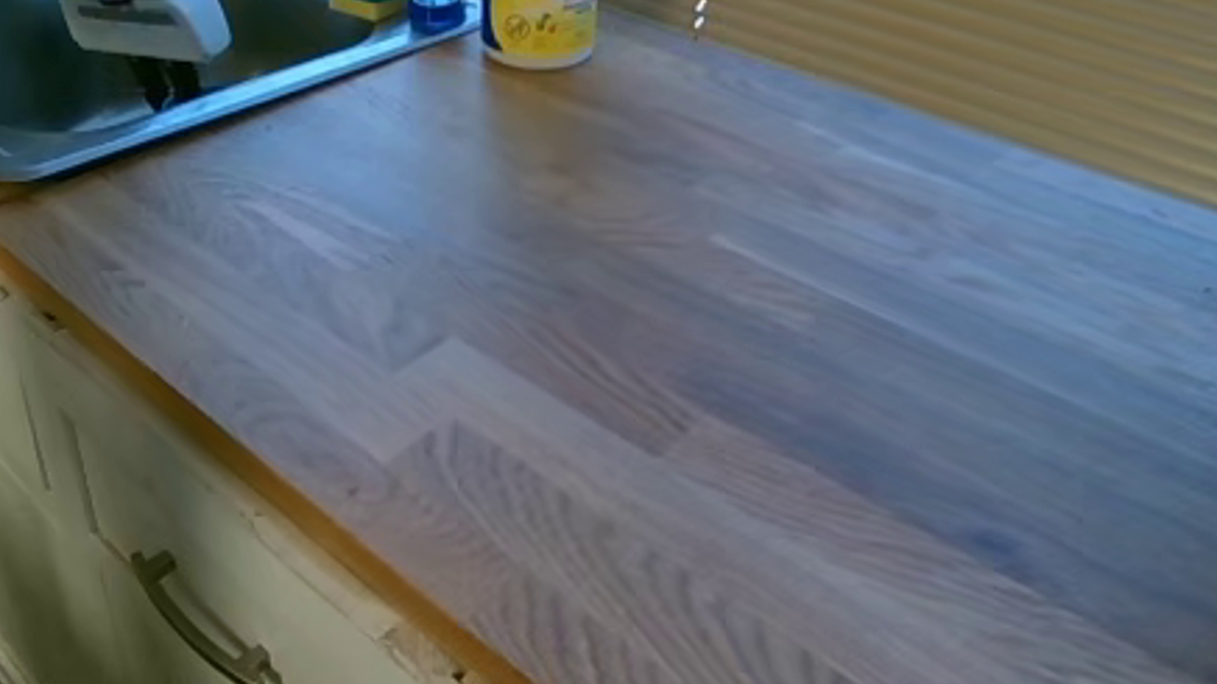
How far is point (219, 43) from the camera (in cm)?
105.2
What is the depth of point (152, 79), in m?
1.14
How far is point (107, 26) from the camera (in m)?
1.11
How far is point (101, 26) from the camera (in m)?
1.11
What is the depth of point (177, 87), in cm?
112.0
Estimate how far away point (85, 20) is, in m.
1.12
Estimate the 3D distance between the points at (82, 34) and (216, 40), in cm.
18.3
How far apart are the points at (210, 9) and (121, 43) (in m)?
0.13
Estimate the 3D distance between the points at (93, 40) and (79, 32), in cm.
1.9
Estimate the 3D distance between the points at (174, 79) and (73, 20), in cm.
12.6
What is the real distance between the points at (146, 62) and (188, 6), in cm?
12.5
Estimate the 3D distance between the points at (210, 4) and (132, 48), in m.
0.12
